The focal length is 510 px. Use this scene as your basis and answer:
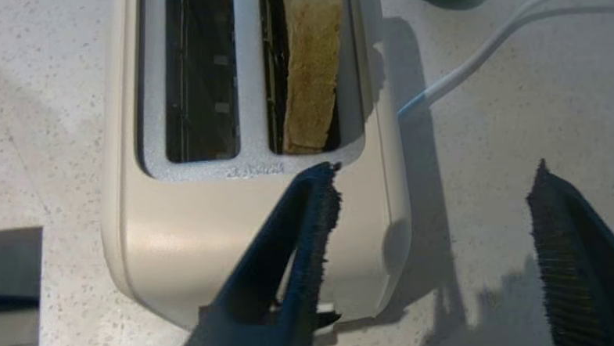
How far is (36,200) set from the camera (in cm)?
39.2

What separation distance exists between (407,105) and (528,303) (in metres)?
0.182

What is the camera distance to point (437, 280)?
35.8cm

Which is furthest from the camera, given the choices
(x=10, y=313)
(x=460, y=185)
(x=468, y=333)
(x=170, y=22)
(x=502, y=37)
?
(x=10, y=313)

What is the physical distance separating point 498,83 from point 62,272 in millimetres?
368

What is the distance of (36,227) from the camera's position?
1.265ft

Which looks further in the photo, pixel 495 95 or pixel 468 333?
pixel 495 95

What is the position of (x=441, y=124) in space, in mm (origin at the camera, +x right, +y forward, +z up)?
(111, 404, 40)

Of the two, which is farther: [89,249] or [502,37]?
[502,37]

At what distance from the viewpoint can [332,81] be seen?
0.585 ft

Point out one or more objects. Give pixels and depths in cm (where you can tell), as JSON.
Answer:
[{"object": "toaster", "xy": [246, 232]}, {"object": "bread", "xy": [310, 42], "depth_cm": 17.1}]

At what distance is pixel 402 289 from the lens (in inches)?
14.10

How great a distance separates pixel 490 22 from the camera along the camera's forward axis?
0.438 meters

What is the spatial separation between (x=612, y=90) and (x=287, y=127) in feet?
1.157

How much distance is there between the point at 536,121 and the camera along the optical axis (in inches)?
15.87

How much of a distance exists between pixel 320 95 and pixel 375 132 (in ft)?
0.135

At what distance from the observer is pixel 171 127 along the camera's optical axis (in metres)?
0.227

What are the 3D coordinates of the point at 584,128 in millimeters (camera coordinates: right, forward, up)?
(237, 399, 39)
